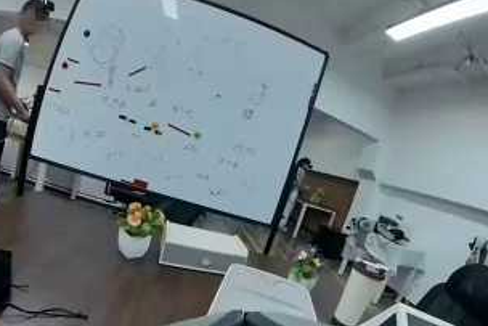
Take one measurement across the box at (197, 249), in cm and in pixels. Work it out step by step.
True size ≈ 23.6 cm
Endpoints: (163, 242), (246, 259)
Size in pixels = sqrt((246 - 163)^2 + (259 - 242)^2) = 85 px
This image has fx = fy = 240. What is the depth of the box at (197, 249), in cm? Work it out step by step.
Depth = focal length * true size / size in pixels = 240 * 23.6 / 85 = 66.6 cm
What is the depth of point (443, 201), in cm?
253.3
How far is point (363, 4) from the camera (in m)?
2.413
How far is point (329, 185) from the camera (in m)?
4.657
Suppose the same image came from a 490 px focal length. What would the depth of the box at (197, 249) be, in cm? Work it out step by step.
Depth = focal length * true size / size in pixels = 490 * 23.6 / 85 = 136.0 cm
